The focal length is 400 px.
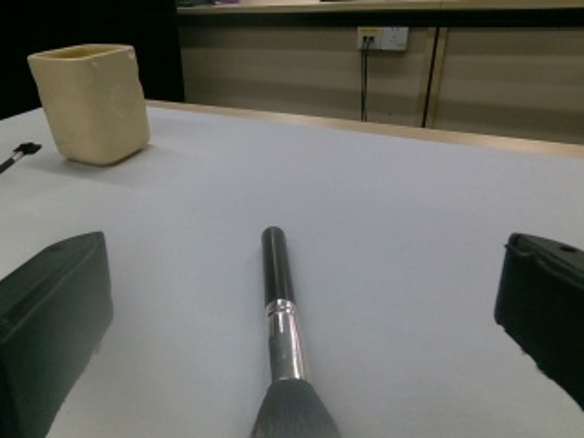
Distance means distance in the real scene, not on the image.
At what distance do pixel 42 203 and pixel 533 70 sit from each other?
1.454 metres

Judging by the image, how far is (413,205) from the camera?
0.321m

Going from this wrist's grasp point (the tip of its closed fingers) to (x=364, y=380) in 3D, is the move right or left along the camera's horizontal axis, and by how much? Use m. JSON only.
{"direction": "right", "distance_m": 0.032}

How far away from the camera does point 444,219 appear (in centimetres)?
30.0

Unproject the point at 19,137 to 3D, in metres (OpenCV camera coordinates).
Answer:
(-0.357, -0.106, 0.493)

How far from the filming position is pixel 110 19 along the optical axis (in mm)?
1097

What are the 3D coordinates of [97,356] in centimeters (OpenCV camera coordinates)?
(-10.0, 7.1, 19.6)

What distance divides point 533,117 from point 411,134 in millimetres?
1105

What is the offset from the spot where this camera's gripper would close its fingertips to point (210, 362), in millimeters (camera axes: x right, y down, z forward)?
(-42, 65, 82)

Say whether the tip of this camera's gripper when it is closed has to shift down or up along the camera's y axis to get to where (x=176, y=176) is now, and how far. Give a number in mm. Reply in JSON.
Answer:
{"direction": "up", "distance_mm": 48}

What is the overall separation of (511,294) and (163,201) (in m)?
0.294

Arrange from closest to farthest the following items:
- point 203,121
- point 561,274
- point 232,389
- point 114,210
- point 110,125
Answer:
point 561,274 < point 232,389 < point 114,210 < point 110,125 < point 203,121

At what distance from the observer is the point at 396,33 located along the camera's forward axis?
1367 mm

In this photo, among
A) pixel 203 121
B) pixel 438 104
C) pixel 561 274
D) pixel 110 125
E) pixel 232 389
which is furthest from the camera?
pixel 438 104

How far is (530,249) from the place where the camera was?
8.5 cm

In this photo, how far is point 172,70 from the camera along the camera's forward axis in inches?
54.82

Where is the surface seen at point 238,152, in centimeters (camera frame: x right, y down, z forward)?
(-5.9, -7.2, 42.6)

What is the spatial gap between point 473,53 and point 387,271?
1.345m

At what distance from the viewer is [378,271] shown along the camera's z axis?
253mm

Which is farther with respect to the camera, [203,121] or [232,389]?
[203,121]

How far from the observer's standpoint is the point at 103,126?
379 mm

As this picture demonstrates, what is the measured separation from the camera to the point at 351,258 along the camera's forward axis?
0.867 feet

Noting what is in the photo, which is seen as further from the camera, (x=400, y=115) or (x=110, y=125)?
(x=400, y=115)

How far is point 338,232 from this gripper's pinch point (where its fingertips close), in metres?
0.180

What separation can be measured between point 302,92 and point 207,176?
131.5cm

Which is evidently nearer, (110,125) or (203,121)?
(110,125)

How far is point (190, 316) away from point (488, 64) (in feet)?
4.712
